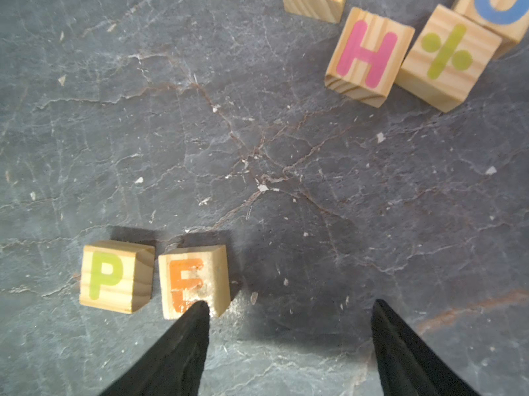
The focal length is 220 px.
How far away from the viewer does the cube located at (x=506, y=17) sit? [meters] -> 0.094
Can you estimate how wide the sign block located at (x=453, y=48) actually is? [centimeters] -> 3.0
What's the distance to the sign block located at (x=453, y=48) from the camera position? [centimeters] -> 9.6
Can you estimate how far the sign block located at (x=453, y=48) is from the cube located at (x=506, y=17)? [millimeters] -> 24
